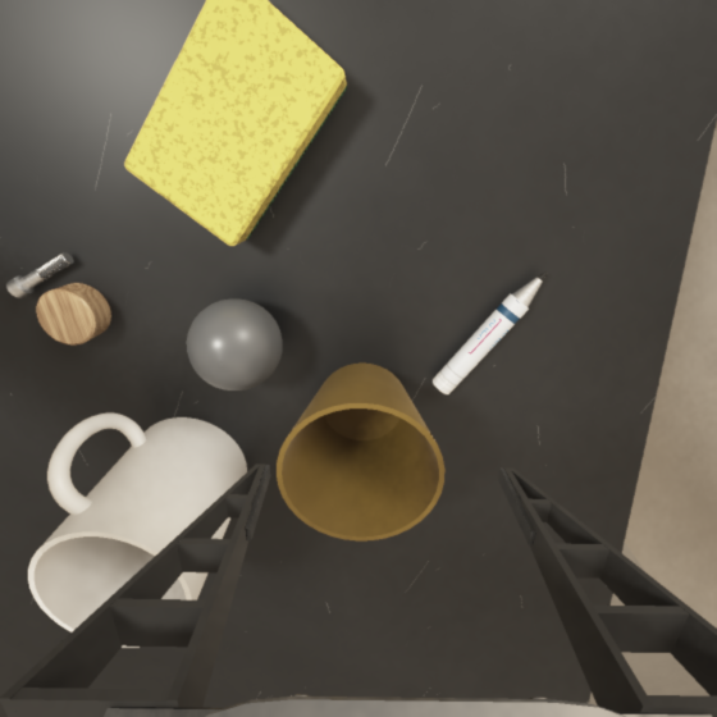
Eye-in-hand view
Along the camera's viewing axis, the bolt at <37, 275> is 0.27 metres out.
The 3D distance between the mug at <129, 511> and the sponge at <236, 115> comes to 0.21 metres.
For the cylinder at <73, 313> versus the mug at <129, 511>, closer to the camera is the mug.
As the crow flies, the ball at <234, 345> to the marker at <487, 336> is 0.16 metres.
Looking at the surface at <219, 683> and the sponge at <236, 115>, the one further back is the surface at <219, 683>.
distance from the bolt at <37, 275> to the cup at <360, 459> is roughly 0.24 metres
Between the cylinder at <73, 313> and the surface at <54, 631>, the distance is 0.35 metres.
